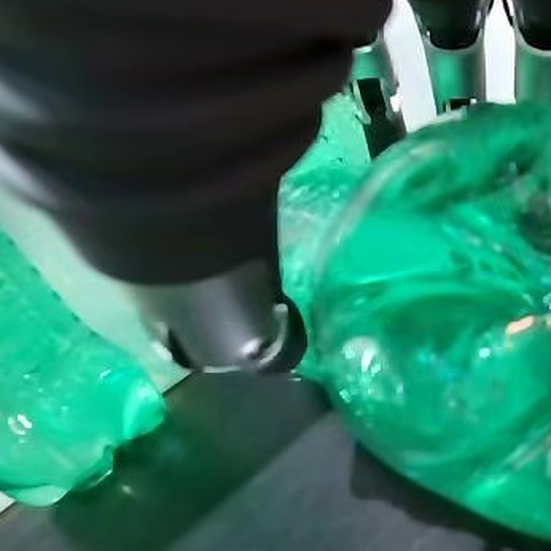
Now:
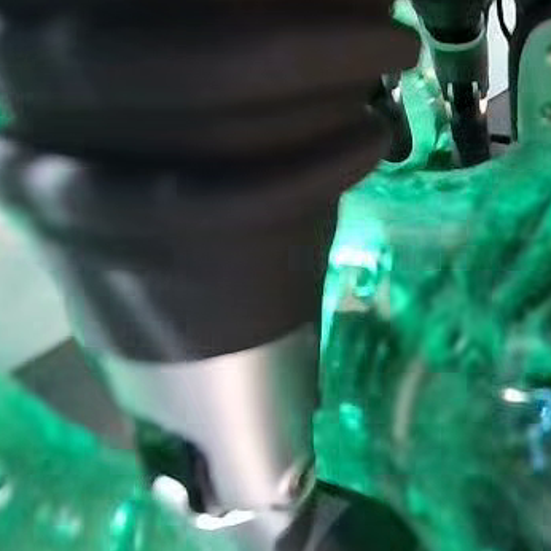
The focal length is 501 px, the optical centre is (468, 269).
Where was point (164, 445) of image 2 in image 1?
on the gripper
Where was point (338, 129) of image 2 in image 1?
on the gripper
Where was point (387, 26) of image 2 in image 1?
on the gripper
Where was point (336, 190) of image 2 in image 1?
on the gripper
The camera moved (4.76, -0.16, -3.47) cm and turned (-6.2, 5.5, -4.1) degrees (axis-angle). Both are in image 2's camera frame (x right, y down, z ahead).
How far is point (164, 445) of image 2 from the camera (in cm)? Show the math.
Match in image 1: it moves with the camera, so can't triangulate
Estimated depth ≈ 7.2 cm
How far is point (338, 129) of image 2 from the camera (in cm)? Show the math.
Match in image 1: it moves with the camera, so can't triangulate
Estimated depth ≈ 6.1 cm
